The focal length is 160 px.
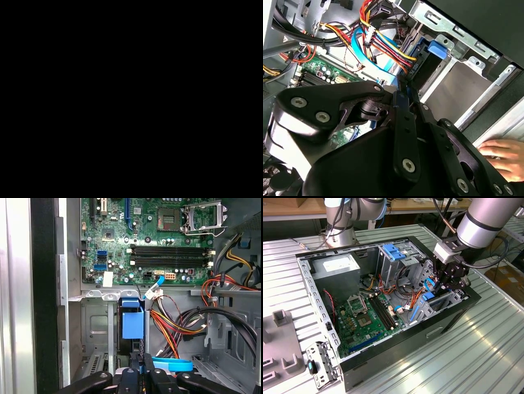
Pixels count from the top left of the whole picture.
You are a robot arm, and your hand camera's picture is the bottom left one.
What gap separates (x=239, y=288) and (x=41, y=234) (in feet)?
0.978

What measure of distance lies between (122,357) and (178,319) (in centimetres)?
14.8

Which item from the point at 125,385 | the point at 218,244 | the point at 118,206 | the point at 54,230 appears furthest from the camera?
the point at 218,244

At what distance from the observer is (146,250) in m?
0.290

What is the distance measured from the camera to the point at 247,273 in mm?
321

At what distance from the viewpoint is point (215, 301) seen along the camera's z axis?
288 mm

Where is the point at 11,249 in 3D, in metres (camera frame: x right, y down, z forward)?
(-0.219, -0.090, 0.293)

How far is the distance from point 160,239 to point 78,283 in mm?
168

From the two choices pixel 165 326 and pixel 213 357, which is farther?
pixel 213 357

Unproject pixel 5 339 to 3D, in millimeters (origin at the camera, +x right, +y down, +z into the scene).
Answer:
(-238, 79, 303)

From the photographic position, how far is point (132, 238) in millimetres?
293

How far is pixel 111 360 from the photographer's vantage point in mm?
163

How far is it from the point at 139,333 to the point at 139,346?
1.6 cm

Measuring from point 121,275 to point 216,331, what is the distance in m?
0.189

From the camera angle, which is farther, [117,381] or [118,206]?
[118,206]

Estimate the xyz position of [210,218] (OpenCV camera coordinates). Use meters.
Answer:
(0.152, -0.149, 0.300)

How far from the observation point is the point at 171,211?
295 mm

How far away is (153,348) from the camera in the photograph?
0.320 m

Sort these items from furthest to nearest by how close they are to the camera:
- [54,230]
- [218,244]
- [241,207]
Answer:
[218,244]
[241,207]
[54,230]

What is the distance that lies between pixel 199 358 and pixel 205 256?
20.0cm

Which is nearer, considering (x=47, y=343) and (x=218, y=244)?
(x=47, y=343)

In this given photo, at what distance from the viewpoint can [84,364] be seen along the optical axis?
0.948ft

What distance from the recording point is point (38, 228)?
132 millimetres
